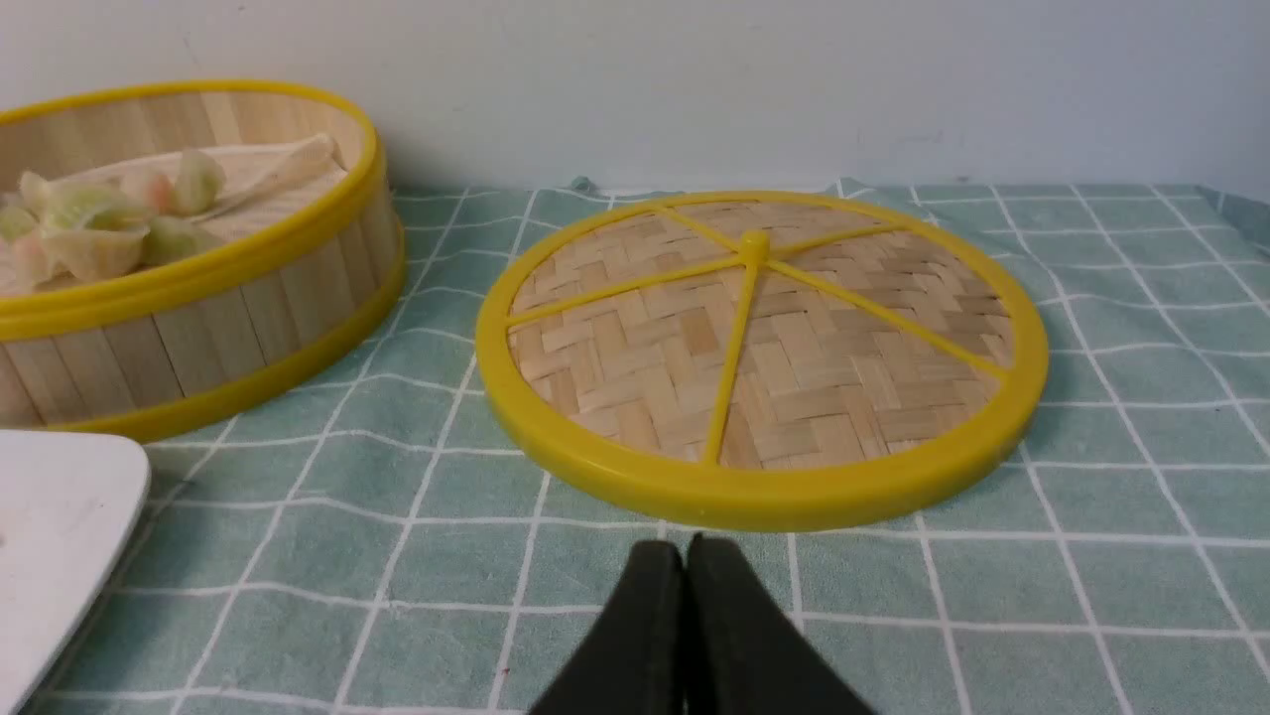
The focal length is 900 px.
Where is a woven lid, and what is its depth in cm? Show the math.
Pixel: (783, 368)
Edge pixels: (477, 361), (1048, 361)
Size in pixels = 1048 - 477 = 571 px
Real size: about 23.9 cm
Distance = focal length * real size / size in pixels = 900 * 23.9 / 571 = 37.7 cm
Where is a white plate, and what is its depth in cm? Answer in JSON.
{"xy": [61, 516], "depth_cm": 33.3}
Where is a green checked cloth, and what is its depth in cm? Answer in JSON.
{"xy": [1090, 595], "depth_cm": 29.8}
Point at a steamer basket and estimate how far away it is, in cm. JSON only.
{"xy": [197, 312], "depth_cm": 36.4}
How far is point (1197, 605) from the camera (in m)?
0.293
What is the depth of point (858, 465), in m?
0.325
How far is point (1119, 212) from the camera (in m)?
0.520
